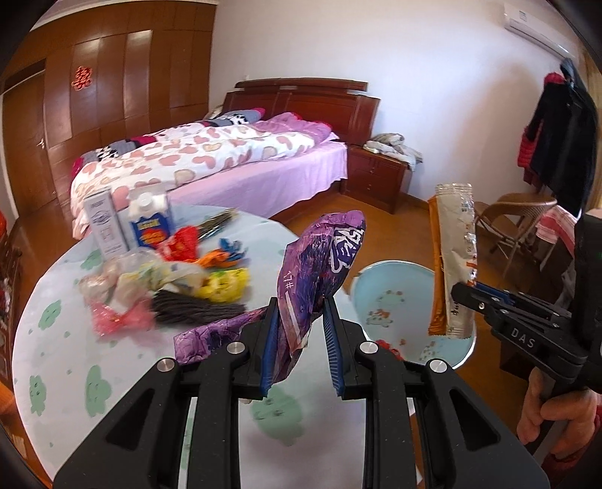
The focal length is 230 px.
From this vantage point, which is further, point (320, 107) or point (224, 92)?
point (224, 92)

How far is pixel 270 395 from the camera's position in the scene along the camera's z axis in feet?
0.618

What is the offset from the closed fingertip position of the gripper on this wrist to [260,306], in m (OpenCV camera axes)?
(-0.052, 0.039, 0.153)

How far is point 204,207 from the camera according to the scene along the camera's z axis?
1.539ft

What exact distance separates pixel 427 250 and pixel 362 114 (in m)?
1.273

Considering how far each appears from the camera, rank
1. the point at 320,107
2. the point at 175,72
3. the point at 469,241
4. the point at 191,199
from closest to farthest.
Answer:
the point at 469,241, the point at 191,199, the point at 320,107, the point at 175,72

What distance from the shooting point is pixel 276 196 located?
4.519ft

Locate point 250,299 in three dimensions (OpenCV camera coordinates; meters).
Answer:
(-0.066, 0.067, 0.291)

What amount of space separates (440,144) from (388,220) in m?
0.890

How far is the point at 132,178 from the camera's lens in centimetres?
76.9

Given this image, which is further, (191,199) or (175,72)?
(175,72)

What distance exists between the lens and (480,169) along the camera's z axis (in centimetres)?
151.8

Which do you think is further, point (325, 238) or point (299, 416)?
point (299, 416)

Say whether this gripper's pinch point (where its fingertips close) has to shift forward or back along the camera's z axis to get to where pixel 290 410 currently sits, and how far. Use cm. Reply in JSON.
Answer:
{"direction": "forward", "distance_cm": 4.6}

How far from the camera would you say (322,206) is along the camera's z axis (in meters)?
1.844

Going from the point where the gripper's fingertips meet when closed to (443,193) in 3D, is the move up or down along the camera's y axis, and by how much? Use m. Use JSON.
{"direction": "up", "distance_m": 0.084}

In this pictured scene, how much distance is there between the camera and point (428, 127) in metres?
1.645

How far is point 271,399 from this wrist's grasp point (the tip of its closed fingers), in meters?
0.126

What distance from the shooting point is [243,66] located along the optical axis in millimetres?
2410

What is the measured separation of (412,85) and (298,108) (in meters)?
1.153

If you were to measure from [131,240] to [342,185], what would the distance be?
74.89 inches

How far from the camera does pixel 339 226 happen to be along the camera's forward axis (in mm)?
128

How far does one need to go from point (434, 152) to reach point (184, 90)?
345.7cm

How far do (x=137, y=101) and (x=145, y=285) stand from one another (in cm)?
343.0

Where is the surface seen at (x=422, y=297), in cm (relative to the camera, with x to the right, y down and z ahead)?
(23.6, 9.8, 40.1)

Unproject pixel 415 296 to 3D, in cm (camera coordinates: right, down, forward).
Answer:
(22.4, 9.6, 41.2)

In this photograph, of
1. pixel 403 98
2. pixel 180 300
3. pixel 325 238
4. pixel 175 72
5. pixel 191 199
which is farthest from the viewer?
pixel 175 72
